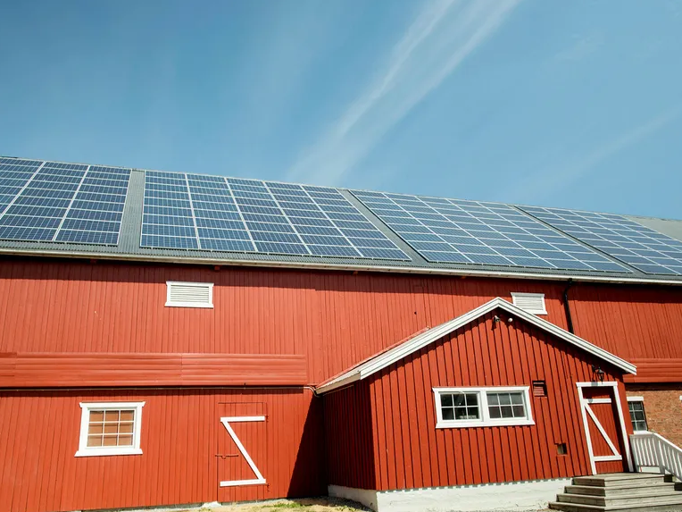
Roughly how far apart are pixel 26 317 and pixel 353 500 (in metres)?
9.21

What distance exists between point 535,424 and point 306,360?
6145 millimetres

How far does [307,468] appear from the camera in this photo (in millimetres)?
16036

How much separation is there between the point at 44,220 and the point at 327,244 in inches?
322

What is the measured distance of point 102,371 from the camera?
48.9 ft

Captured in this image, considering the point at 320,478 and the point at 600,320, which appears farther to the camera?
the point at 600,320

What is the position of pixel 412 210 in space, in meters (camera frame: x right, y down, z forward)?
(2.97, -1.89, 24.91)

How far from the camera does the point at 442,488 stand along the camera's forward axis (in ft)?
44.5

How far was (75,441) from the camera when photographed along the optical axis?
14379mm

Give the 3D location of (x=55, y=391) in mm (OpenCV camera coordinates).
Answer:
(-6934, 3297, 14601)

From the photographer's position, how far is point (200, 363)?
15.7 m

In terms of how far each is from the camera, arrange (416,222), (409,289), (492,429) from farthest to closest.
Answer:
(416,222)
(409,289)
(492,429)

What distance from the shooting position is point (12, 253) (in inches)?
592

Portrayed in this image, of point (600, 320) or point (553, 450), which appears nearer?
point (553, 450)

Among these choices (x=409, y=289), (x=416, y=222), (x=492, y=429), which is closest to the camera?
(x=492, y=429)

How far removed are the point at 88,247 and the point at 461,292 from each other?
1103cm

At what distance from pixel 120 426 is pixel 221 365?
283cm

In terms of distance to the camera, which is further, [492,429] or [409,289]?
[409,289]

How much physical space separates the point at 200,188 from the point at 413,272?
9.13 m

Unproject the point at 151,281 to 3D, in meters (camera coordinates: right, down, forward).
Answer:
(-5.10, 0.67, 16.13)

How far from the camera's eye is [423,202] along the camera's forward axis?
26500 millimetres

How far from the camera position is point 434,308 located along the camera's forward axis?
1861 centimetres

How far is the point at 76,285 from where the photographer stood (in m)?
15.5
